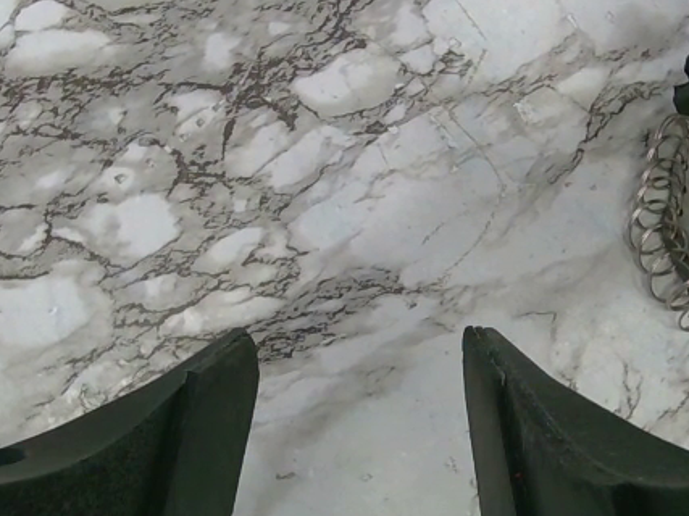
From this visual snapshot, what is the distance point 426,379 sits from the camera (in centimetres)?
23.0

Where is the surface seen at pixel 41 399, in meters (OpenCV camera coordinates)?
(-0.100, 0.047, 0.215)

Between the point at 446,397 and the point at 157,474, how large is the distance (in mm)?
159

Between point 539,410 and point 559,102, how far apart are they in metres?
0.19

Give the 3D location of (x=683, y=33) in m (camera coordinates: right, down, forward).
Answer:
(0.143, -0.095, 0.257)

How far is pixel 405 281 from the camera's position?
233mm

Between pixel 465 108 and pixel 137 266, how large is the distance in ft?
0.44

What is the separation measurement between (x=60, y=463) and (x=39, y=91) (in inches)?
7.36

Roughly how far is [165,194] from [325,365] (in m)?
0.08

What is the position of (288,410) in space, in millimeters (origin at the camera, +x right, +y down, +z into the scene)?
(-20, 53, 223)

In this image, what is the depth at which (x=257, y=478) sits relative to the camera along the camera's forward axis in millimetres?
220

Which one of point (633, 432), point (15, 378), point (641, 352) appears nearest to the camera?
point (633, 432)

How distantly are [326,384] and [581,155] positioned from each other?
13.4 cm

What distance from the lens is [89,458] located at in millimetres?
76

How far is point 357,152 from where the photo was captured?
0.773 ft

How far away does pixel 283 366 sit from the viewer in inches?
8.84

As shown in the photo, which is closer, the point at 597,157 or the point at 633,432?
the point at 633,432

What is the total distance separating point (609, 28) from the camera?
0.831 ft

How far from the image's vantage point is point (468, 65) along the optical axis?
0.24 m

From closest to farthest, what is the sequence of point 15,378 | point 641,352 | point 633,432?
point 633,432 → point 15,378 → point 641,352

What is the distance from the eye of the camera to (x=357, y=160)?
235mm

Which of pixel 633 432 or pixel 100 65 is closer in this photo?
pixel 633 432
